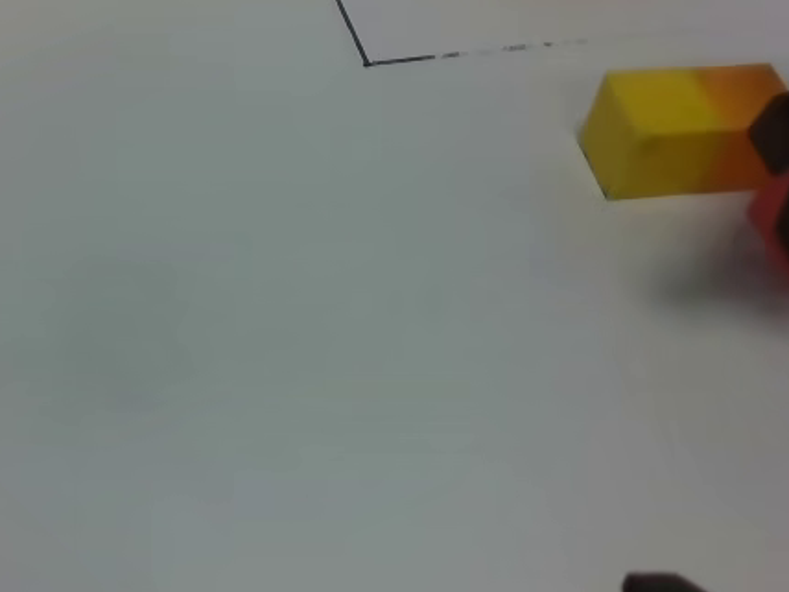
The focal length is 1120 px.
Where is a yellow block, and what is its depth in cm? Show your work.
Pixel: (653, 133)
Endpoints: (581, 138), (724, 127)
Span in the image = √((724 - 581)² + (138 - 127)²) = 143 px
True span ≈ 6.0 cm
Depth = focal length × true span / span in the image = 1120 × 6.0 / 143 = 47.0 cm
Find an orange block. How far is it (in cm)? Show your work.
Pixel: (740, 91)
Endpoints: (741, 67), (749, 188)
Span in the image = √((749 - 741)² + (188 - 67)²) = 121 px
True span ≈ 5.2 cm
Depth = focal length × true span / span in the image = 1120 × 5.2 / 121 = 48.1 cm
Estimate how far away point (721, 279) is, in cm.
46.1
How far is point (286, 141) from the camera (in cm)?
50.0
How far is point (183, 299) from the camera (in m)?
0.445
